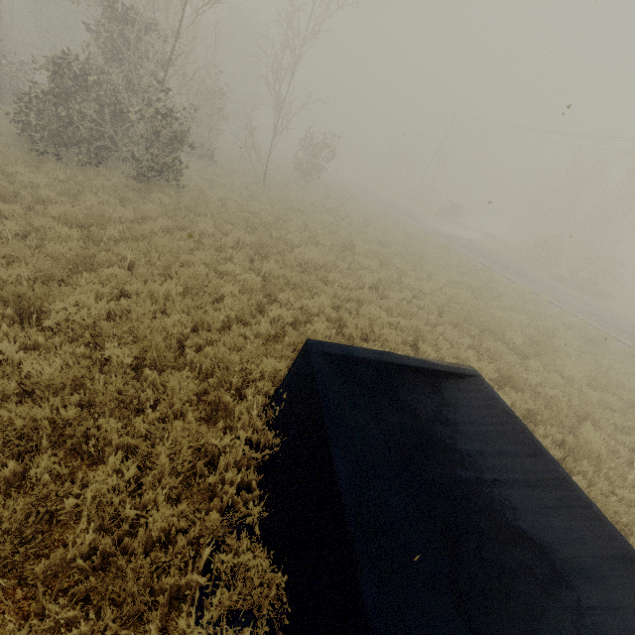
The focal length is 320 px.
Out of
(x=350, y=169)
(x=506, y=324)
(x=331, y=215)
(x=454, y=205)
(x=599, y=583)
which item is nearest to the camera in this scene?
(x=599, y=583)

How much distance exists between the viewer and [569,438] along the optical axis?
20.8 ft

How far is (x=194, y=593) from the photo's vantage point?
2.91 metres

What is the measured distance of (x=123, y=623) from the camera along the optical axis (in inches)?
103

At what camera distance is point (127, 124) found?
11.7 meters

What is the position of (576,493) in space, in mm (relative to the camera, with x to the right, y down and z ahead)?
(2734, 1856, 3346)

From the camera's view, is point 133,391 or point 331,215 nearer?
point 133,391

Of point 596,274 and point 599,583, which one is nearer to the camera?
point 599,583

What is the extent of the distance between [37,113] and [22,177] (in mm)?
5400

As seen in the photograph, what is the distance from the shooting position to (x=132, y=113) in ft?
35.2

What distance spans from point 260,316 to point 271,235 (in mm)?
6629

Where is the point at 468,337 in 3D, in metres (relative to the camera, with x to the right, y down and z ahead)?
(4.49, 0.60, 9.43)

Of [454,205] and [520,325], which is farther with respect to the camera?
[454,205]

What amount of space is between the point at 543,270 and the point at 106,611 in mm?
32530

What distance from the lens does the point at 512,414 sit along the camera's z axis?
4.27 m

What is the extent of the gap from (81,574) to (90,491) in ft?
2.17

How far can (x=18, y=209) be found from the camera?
25.4 ft

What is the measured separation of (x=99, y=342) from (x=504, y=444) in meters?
5.88

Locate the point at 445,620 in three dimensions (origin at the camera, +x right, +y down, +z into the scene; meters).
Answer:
(0.92, 2.18, 2.28)

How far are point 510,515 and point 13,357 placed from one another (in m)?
6.24

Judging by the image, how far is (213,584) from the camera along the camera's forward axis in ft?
9.79

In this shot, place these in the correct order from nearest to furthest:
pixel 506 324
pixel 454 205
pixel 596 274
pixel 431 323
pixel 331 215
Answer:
pixel 431 323 → pixel 506 324 → pixel 331 215 → pixel 596 274 → pixel 454 205

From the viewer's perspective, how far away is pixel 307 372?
13.1ft
